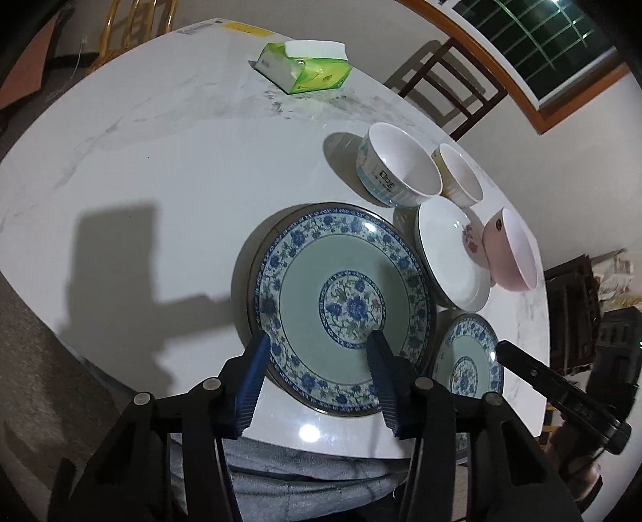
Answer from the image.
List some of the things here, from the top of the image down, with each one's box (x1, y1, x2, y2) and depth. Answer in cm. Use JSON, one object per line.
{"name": "white blue bowl", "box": [356, 122, 443, 208], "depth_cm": 31.4}
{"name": "white plate", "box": [415, 196, 492, 312], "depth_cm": 33.6}
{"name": "blue floral plate", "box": [248, 203, 435, 415], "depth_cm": 22.3}
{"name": "pink bowl", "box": [482, 207, 537, 292], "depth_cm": 28.2}
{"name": "blue floral plate", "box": [431, 314, 504, 463], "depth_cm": 27.3}

